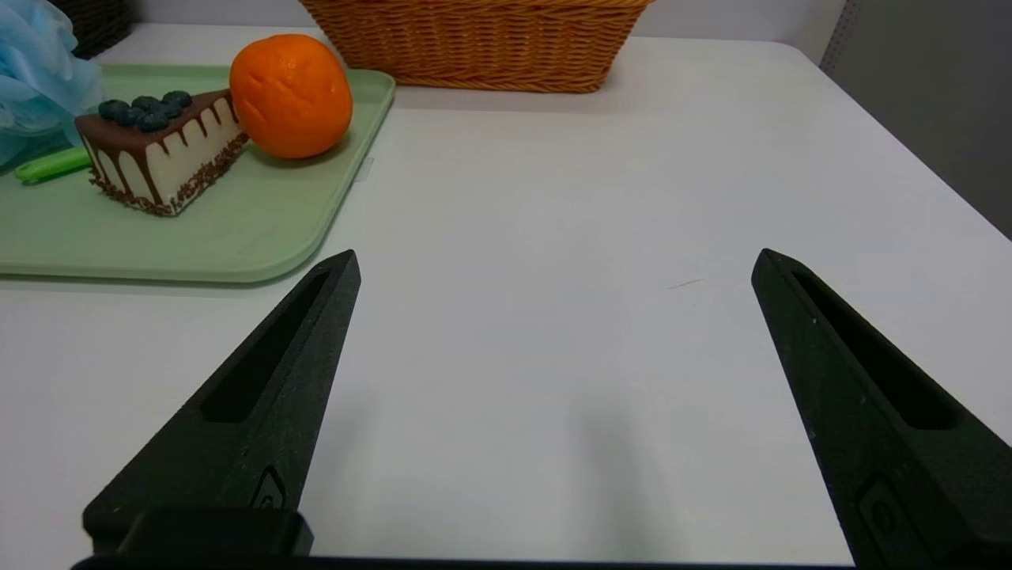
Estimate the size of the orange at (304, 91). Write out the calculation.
True size ≈ 6.9 cm
Edges: (237, 114), (345, 78)
Size in pixels = √((345 − 237)² + (114 − 78)²) = 114 px
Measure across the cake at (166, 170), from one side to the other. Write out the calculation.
True size ≈ 6.8 cm
Edges: (156, 99), (173, 215)
Size in pixels = √((173 − 156)² + (215 − 99)²) = 117 px
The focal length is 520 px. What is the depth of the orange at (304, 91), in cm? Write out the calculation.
Depth = focal length × true size ÷ size in pixels = 520 × 6.9 ÷ 114 = 31.5 cm
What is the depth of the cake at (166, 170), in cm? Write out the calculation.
Depth = focal length × true size ÷ size in pixels = 520 × 6.8 ÷ 117 = 30.2 cm
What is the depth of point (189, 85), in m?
0.439
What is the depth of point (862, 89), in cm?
59.5
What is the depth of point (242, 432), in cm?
6.9
